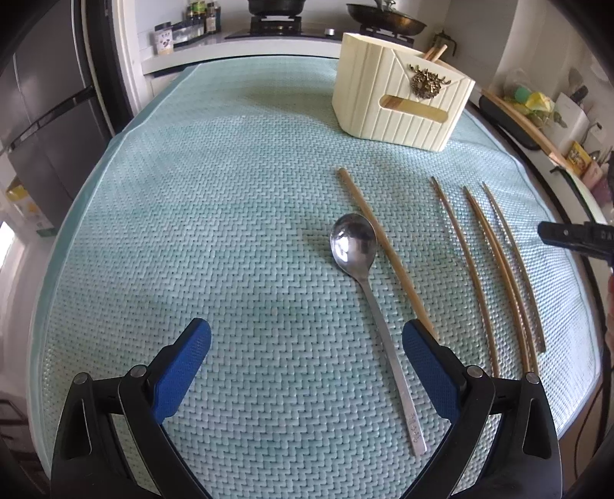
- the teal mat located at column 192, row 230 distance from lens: 179 mm
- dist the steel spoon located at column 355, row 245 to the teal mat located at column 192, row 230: 130 mm
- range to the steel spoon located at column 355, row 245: 164 mm
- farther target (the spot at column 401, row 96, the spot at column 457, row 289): the spot at column 401, row 96
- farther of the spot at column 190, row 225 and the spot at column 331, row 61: the spot at column 331, row 61
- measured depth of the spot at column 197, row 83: 370 mm
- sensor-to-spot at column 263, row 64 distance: 441 mm
